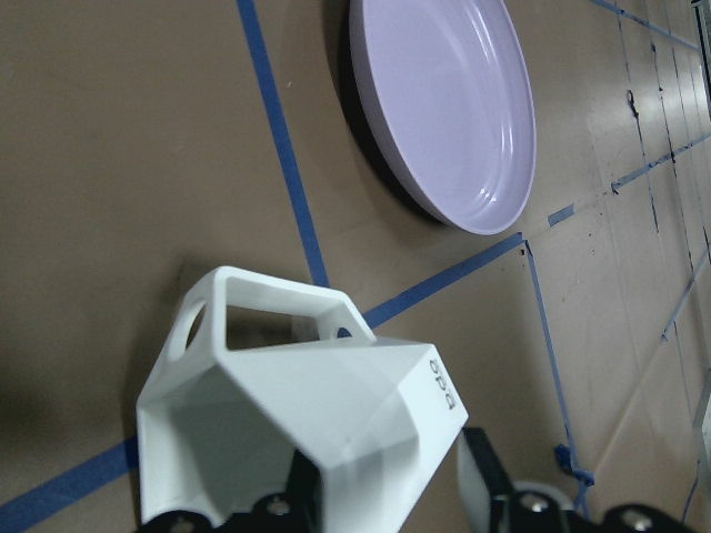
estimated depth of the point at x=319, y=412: 150 millimetres.
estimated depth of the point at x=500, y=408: 363 millimetres.
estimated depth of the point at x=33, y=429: 150 millimetres.
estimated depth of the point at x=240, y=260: 212 millimetres.
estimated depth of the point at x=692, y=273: 1000 millimetres.
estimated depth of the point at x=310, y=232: 243 millimetres.
